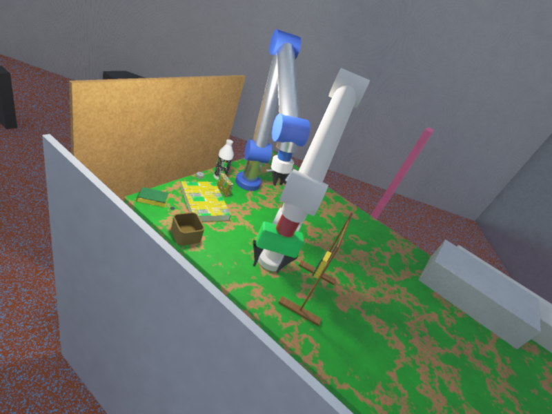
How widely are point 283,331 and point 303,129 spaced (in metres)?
0.688

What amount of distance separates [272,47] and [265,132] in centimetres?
35.1

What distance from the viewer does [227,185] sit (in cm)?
153.3

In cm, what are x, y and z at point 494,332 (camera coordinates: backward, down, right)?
(-142.4, 53.6, 92.9)

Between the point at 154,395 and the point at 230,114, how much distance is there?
5.318ft

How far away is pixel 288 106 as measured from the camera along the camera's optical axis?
121.2 cm

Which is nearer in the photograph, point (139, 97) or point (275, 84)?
point (275, 84)

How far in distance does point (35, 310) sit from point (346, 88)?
1.908m

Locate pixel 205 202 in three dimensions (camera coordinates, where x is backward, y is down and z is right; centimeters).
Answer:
(-143.4, -1.9, -30.3)

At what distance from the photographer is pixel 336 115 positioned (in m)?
0.924

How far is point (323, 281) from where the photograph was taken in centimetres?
133.8

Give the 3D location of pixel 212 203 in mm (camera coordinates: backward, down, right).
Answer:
(-1445, -16, -276)

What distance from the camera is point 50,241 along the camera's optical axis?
2134mm

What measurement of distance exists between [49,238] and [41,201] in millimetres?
376

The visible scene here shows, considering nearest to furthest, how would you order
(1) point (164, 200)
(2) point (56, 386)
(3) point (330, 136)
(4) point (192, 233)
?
(3) point (330, 136) < (4) point (192, 233) < (1) point (164, 200) < (2) point (56, 386)

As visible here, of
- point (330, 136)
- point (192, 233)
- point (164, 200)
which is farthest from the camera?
point (164, 200)

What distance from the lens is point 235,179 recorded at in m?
1.696

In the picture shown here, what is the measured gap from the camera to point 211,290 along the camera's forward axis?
2.412ft

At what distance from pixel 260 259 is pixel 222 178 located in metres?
0.474

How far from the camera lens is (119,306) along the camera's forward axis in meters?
1.041

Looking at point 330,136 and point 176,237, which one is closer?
point 330,136

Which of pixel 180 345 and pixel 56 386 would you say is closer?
pixel 180 345

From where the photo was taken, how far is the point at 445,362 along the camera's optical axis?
1.213 m
